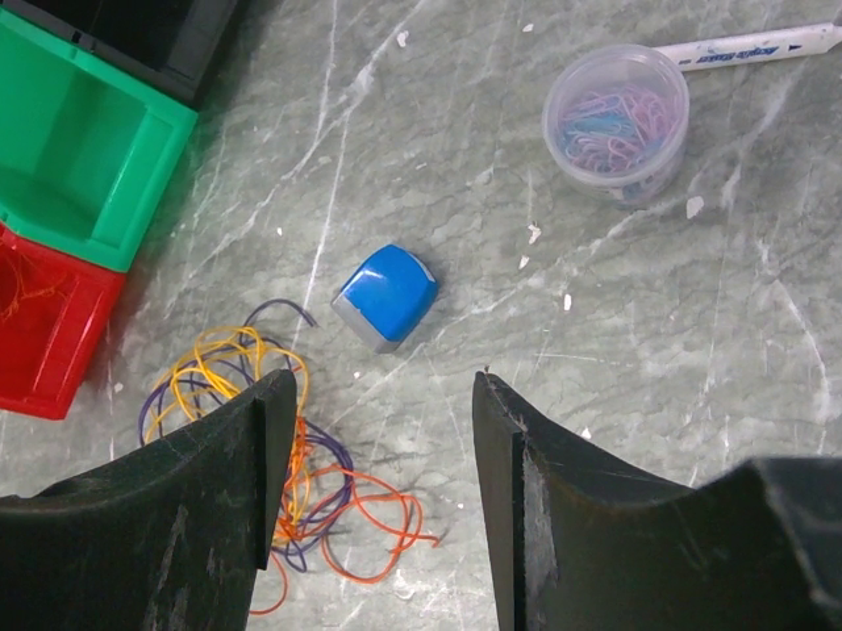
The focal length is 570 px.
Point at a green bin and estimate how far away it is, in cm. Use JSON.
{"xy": [55, 137], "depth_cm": 46.5}
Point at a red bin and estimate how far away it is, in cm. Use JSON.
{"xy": [1, 335], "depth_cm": 45.0}
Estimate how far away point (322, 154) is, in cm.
36.3
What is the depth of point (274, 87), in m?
0.382
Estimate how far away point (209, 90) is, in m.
0.404
